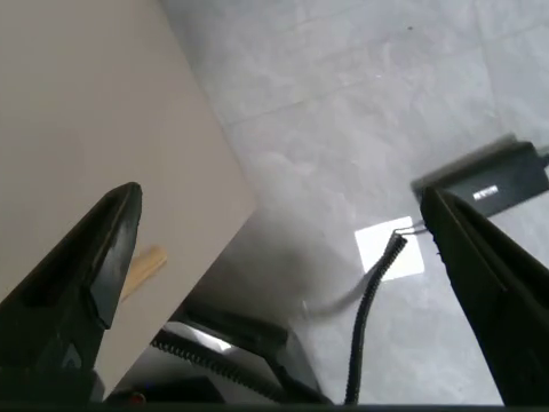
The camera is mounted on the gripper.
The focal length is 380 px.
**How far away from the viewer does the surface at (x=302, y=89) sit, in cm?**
69.5 cm

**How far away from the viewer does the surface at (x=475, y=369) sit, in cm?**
76.7 cm

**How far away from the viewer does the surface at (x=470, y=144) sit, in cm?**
68.3 cm

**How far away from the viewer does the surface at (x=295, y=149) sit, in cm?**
71.0 cm

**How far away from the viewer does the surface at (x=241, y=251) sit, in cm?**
75.1 cm

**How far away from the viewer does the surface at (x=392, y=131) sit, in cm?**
69.2 cm

